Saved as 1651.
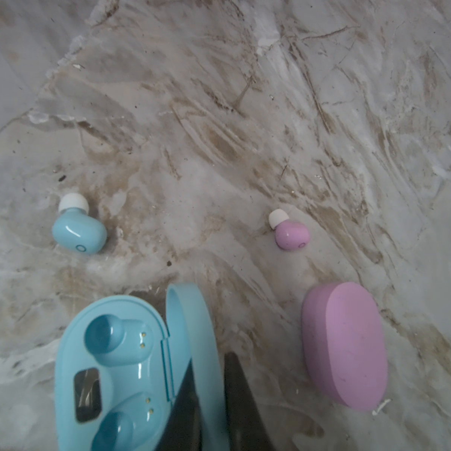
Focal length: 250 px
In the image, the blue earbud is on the left.
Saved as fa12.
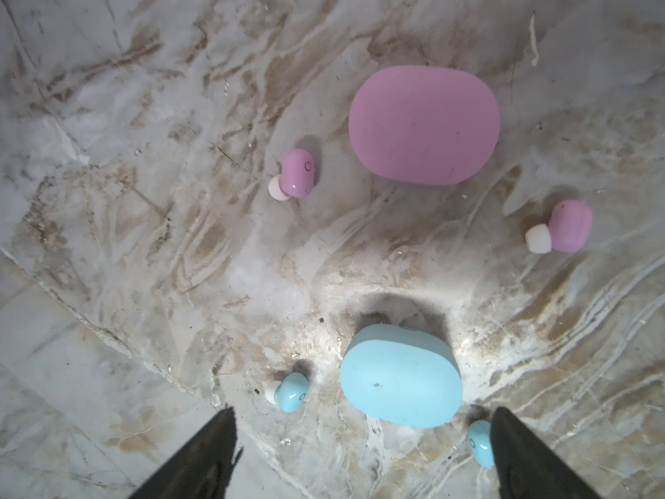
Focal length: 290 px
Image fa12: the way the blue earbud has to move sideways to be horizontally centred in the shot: left.
